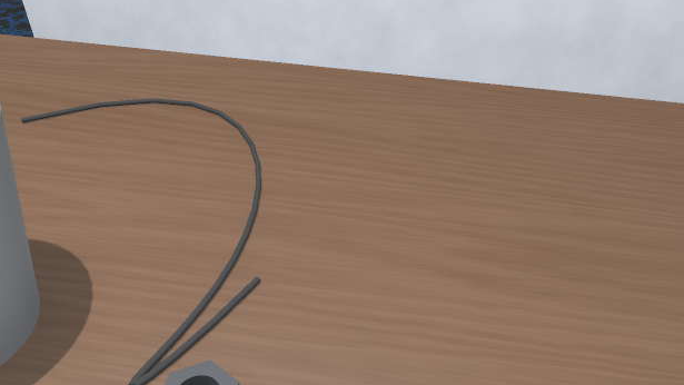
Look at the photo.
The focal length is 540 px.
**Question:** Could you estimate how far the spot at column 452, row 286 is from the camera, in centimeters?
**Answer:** 25.1 cm

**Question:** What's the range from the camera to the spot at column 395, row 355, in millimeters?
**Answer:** 220 mm

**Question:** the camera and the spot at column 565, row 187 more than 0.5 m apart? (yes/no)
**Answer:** no

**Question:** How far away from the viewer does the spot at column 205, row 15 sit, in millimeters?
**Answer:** 553 mm

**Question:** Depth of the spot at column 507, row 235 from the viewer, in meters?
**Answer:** 0.281 m

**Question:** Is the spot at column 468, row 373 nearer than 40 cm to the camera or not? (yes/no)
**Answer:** yes

